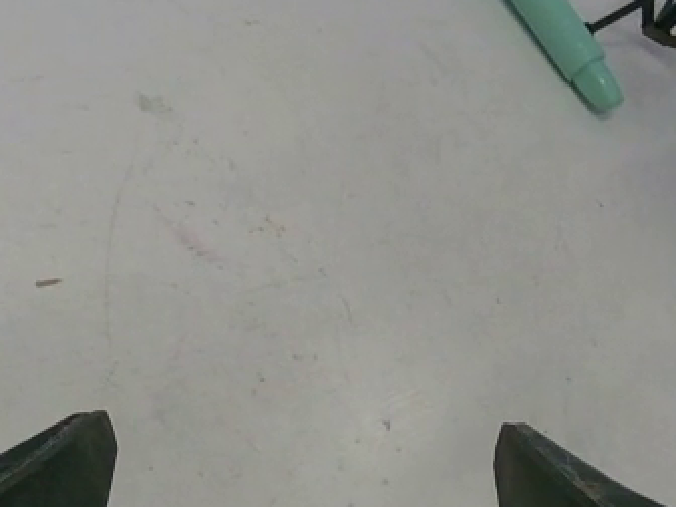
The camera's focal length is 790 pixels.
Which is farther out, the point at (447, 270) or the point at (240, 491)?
The point at (447, 270).
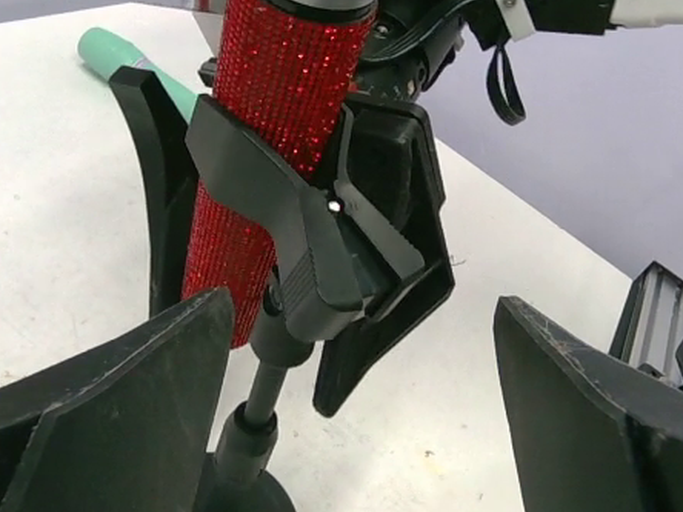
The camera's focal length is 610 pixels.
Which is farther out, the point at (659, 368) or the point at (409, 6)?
The point at (659, 368).
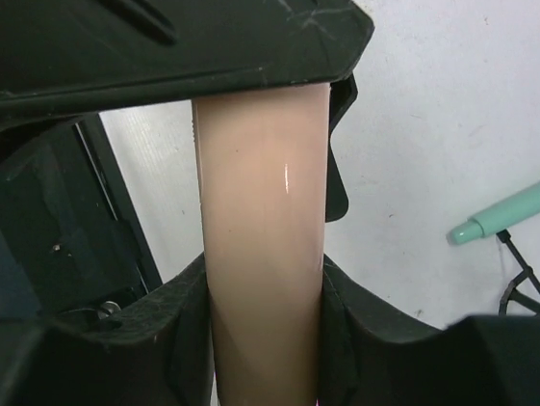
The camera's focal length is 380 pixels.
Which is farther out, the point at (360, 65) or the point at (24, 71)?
The point at (360, 65).
